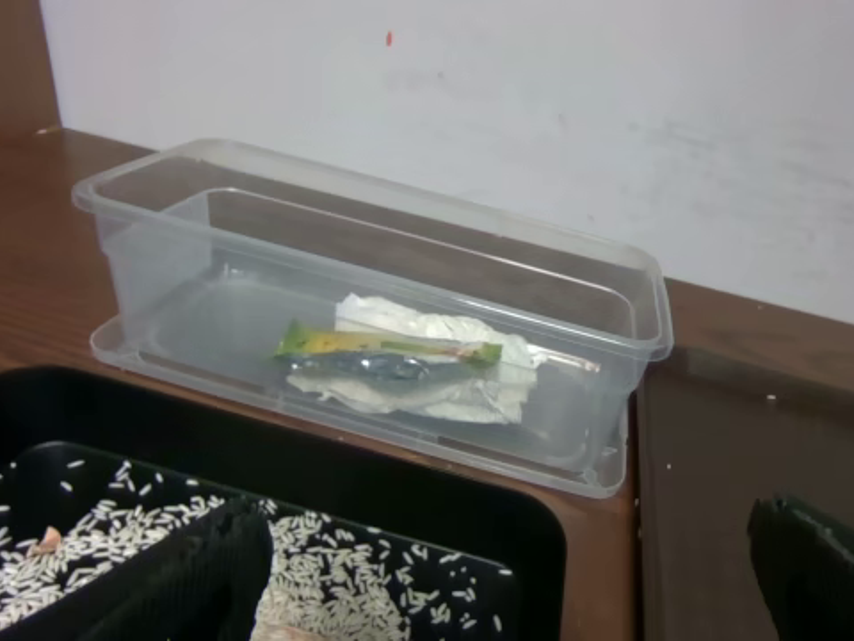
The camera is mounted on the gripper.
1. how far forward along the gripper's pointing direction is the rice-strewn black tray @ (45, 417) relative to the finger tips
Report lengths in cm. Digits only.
15.8
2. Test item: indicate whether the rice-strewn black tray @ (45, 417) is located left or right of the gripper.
left
